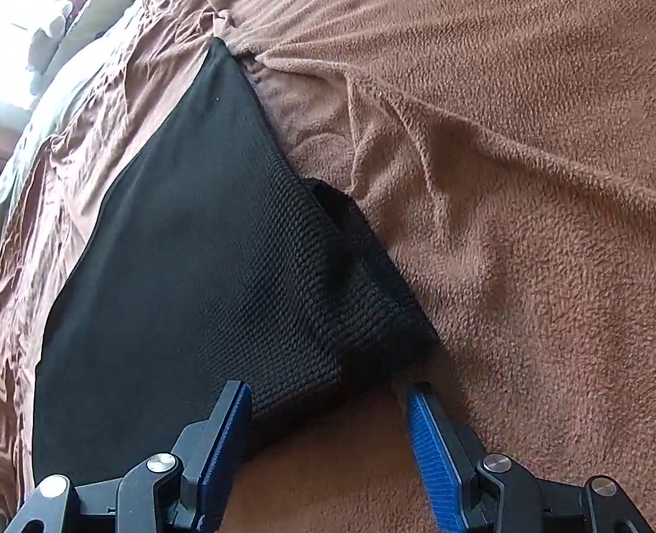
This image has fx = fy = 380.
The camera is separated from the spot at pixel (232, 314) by 16.3 centimeters.
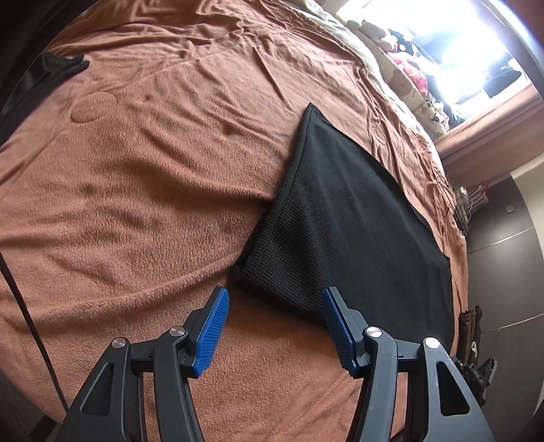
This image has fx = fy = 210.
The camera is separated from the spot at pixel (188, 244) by 14.4 centimeters.
